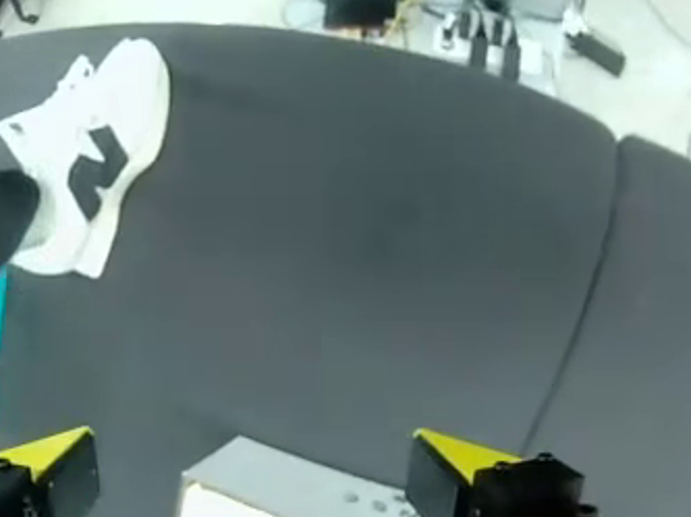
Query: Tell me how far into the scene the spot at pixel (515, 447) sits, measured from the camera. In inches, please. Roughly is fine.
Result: 14 inches
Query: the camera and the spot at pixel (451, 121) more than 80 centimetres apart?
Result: no
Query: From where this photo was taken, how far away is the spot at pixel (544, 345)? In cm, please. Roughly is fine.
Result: 35 centimetres
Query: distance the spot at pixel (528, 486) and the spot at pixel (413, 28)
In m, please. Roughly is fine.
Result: 1.16 metres
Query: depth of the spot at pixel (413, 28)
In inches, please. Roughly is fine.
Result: 40 inches
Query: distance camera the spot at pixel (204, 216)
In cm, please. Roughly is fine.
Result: 43 centimetres
